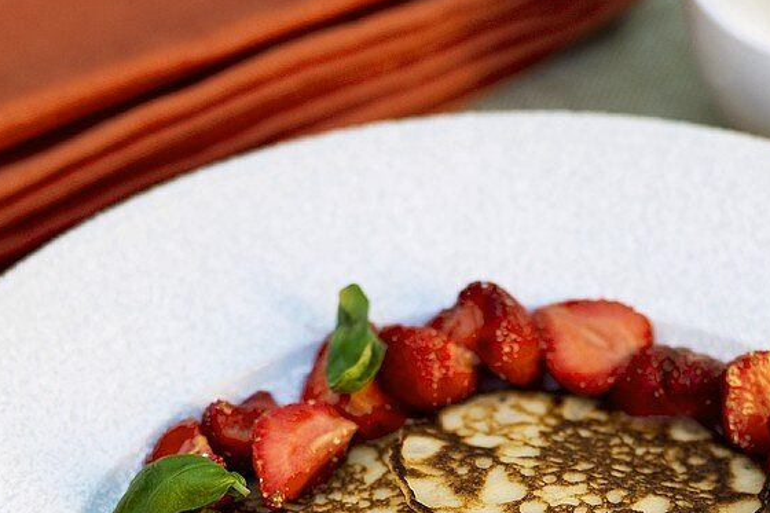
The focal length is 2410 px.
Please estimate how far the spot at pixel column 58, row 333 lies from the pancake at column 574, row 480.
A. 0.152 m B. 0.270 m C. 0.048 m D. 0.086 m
A
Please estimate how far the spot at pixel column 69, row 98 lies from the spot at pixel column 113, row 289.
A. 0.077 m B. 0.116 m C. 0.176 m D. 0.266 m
A
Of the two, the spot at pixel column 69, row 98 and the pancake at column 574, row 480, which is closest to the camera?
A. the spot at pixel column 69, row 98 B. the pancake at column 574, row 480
B
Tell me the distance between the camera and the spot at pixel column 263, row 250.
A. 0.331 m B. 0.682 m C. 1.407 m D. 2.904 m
B
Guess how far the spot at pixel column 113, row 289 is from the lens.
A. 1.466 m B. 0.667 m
B
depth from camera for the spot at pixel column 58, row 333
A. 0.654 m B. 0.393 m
A
